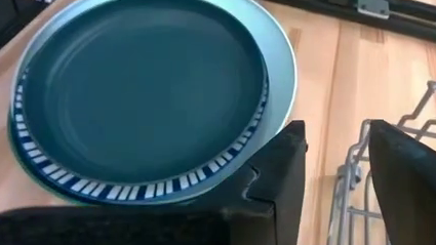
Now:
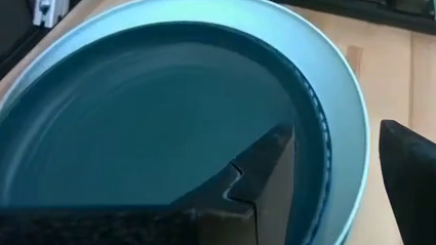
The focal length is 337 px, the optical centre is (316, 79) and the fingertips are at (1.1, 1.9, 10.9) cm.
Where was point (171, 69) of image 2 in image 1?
[157, 28]
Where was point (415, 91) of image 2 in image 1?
[339, 62]
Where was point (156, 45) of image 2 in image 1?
[147, 12]
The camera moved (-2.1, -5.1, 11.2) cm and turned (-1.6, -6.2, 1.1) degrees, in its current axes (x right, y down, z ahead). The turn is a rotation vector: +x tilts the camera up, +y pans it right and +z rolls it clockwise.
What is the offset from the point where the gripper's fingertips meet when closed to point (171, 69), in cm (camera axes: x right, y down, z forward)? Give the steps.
Match in image 1: (157, 28)
Lens distortion: small
Without the rotation = (157, 28) rotated by (1.6, 6.2, -1.1) degrees = (198, 23)
Parallax in y = 23 - 69 = -46 px
Pixels from centre = 23 - 79 = -56 px
Depth = (focal length * move down - pixels from centre * move ahead) / parallax = (337 * (-5.1) - (-56) * 11.2) / (-46) = (-1718.7 - (-627.2)) / (-46) = -1091.5 / (-46) = 23.7 cm
Right of the camera = (x - centre x) * depth / focal length = (171 - 316) * 23.7 / 337 = -10.2 cm
Down from the camera = (y - centre y) * depth / focal length = (69 - 79) * 23.7 / 337 = -0.7 cm
Offset = (right, down, depth) - fingertips = (-10.2, -0.7, 23.7) - (1.1, 1.9, 10.9) = (-11.3, -2.6, 12.8) cm
Between the fingers? no
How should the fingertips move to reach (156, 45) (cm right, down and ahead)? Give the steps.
Match in image 1: (147, 12)
Lens distortion: small
Without the rotation = (147, 12) rotated by (1.6, 6.2, -1.1) degrees = (188, 8)
Parallax in y = 8 - 45 = -37 px
Pixels from centre = 8 - 79 = -71 px
Depth = (focal length * move down - pixels from centre * move ahead) / parallax = (337 * (-5.1) - (-71) * 11.2) / (-37) = (-1718.7 - (-795.2)) / (-37) = -923.5 / (-37) = 25.0 cm
Right of the camera = (x - centre x) * depth / focal length = (156 - 316) * 25.0 / 337 = -11.9 cm
Down from the camera = (y - centre y) * depth / focal length = (45 - 79) * 25.0 / 337 = -2.5 cm
Offset = (right, down, depth) - fingertips = (-11.9, -2.5, 25.0) - (1.1, 1.9, 10.9) = (-13.0, -4.4, 14.1) cm
Between the fingers? no
